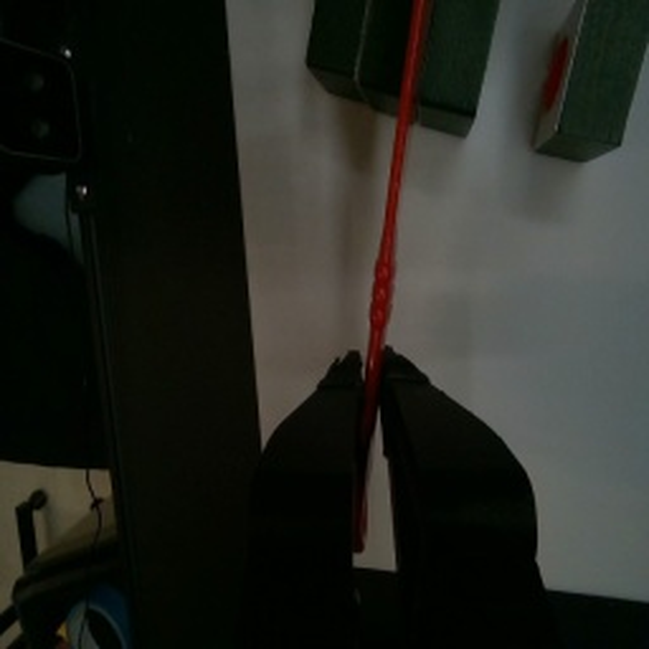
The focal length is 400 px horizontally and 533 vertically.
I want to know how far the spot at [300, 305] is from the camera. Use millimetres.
202 millimetres or so.
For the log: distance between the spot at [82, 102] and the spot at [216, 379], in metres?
I get 0.139 metres.
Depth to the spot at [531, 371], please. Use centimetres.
17.7 centimetres from the camera.
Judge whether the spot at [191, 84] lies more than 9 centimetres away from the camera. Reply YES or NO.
YES
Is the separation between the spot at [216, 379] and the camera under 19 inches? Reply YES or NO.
YES
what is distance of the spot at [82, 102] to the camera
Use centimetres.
I'd estimate 22.1 centimetres.
